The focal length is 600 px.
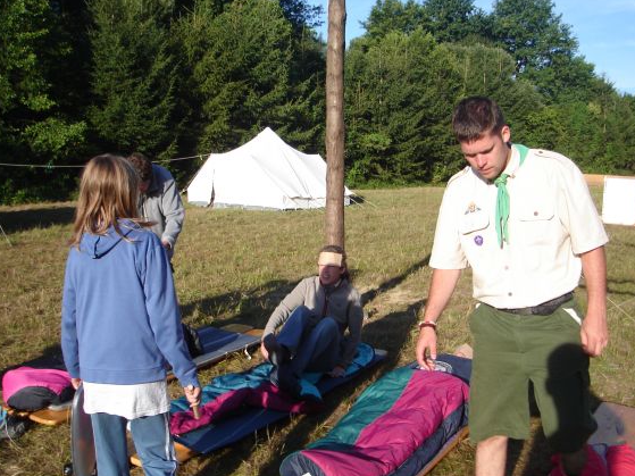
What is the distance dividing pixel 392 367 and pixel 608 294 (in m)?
3.75

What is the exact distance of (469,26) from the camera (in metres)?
58.9

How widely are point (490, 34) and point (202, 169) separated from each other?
4982 cm

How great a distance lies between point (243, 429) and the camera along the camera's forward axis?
368 centimetres

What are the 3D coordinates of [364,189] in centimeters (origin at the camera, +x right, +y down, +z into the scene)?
(239, -251, 3089)

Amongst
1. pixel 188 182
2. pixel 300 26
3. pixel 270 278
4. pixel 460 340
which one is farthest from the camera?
pixel 300 26

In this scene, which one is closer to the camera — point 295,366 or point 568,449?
point 568,449

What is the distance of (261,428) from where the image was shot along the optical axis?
12.3 feet

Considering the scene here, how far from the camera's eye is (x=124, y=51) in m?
22.5

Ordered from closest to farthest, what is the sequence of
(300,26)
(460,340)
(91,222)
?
(91,222)
(460,340)
(300,26)

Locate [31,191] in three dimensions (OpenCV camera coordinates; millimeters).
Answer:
(-9649, -1570, 20156)

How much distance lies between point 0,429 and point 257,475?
163 cm

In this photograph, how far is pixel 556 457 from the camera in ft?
10.3

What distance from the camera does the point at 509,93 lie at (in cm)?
4039

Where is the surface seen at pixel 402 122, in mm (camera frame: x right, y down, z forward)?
(4745, -6456, 33509)

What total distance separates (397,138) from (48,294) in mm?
28290

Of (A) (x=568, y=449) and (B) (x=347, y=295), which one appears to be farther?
(B) (x=347, y=295)

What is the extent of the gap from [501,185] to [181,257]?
7.93m

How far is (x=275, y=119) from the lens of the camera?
2887 centimetres

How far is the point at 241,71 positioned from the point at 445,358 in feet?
83.4

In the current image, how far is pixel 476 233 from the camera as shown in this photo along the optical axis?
104 inches

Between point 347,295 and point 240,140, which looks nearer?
point 347,295

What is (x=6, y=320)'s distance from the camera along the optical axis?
20.1 feet
